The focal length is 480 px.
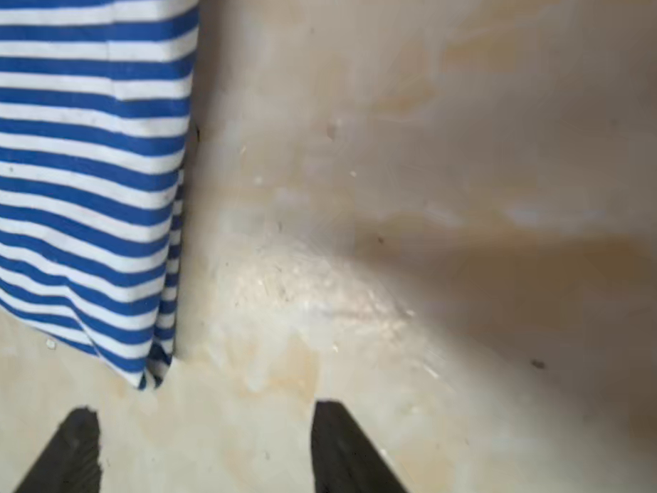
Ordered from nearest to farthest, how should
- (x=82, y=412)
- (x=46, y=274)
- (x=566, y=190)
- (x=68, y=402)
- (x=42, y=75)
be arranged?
(x=82, y=412)
(x=566, y=190)
(x=42, y=75)
(x=46, y=274)
(x=68, y=402)

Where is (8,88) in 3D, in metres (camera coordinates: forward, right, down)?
(0.134, -0.105, -0.048)

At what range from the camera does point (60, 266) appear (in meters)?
0.14

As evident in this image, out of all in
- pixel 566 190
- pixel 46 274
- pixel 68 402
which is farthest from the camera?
pixel 68 402

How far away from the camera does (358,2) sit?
0.358 feet

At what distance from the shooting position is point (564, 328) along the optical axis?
0.375 feet

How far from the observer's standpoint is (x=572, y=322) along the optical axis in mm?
113

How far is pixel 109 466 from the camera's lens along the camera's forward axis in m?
0.20

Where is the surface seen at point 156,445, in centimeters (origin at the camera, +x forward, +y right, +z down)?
(18.0, -6.5, 6.9)

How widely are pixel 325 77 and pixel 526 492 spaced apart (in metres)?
0.10

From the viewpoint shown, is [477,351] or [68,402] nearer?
[477,351]

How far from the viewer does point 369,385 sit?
13.6 centimetres

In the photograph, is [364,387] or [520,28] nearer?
[520,28]

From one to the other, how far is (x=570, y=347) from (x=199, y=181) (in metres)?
0.10

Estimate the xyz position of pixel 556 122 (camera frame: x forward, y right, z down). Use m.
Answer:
(0.104, 0.042, -0.023)

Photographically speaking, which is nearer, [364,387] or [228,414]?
[364,387]

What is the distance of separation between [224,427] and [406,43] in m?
0.12

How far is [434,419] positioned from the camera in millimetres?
131

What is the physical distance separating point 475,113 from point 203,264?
3.35 inches

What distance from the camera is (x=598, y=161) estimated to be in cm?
10.3

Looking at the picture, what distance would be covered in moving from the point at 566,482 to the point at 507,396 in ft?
0.06

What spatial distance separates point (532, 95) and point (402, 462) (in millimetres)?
88

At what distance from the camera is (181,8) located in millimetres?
105
